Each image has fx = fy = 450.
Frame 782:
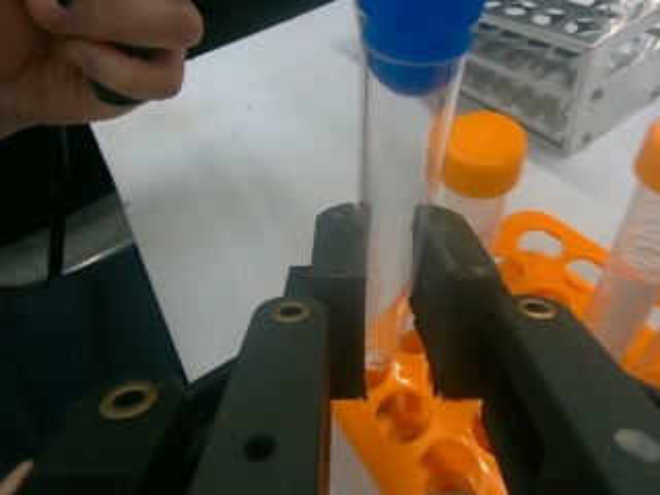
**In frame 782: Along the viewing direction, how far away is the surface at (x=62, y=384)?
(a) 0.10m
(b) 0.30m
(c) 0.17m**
b

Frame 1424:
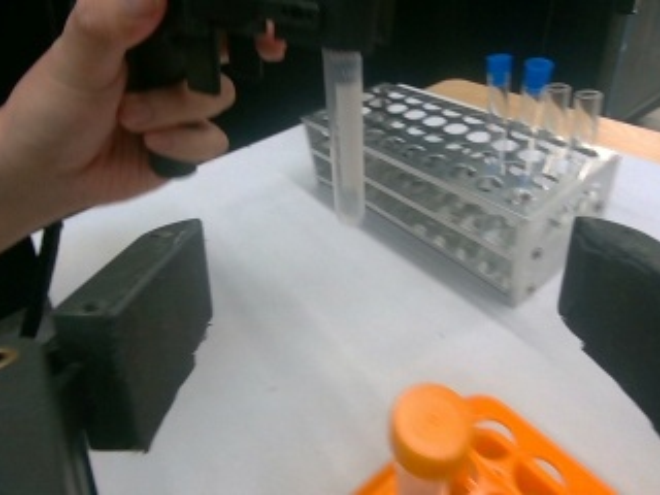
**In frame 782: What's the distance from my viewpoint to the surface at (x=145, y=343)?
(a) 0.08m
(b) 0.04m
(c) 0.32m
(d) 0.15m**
c

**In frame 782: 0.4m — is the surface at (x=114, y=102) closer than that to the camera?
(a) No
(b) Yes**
b

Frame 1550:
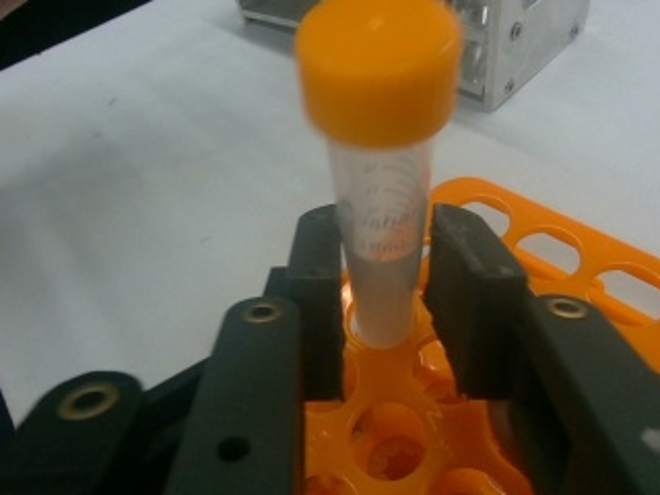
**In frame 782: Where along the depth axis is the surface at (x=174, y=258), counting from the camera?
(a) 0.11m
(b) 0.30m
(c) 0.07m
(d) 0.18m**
b

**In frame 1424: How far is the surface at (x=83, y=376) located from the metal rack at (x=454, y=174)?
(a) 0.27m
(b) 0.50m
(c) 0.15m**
a

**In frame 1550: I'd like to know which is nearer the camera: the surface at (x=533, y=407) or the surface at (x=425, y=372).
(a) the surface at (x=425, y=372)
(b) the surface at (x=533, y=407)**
b

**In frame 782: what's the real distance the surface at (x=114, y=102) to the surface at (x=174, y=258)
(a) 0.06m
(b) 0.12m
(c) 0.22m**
b

